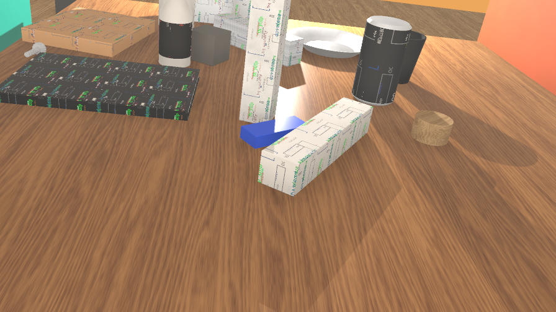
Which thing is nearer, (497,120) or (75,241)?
(75,241)

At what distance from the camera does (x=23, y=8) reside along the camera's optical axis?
1.141 m

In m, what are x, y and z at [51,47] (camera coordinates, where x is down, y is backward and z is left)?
(-0.175, -0.820, 0.363)

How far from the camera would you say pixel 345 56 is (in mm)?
964

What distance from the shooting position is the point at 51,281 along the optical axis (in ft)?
1.223

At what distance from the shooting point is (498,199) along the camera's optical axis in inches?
22.26

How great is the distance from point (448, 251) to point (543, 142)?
0.359 meters

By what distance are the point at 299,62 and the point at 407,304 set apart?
586mm

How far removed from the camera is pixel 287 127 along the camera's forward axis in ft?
2.043

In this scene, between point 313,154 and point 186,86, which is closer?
point 313,154

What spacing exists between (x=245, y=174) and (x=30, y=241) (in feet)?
0.713

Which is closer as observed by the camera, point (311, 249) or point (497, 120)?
point (311, 249)

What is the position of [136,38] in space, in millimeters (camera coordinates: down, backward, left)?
(-206, -894, 247)

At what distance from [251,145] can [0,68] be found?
1.285ft

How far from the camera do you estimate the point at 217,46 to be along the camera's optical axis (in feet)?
2.722

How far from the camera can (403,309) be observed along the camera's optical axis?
0.394 metres

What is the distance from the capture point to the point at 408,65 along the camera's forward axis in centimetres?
86.2
